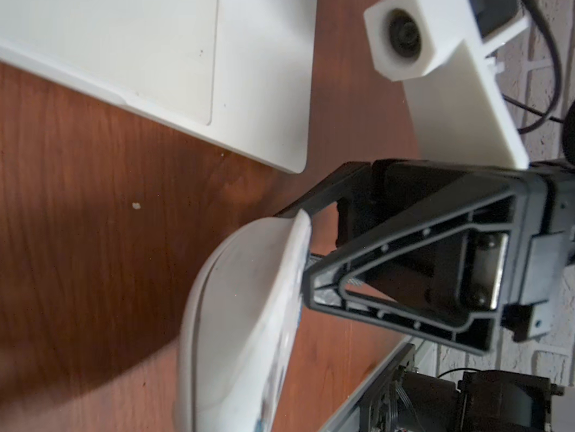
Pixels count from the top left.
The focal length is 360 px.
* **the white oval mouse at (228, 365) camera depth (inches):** 3.2
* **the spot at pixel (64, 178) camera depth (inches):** 4.1
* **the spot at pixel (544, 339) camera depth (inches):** 26.5
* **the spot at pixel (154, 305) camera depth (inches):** 5.3
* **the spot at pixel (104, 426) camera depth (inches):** 4.6
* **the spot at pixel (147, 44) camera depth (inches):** 4.8
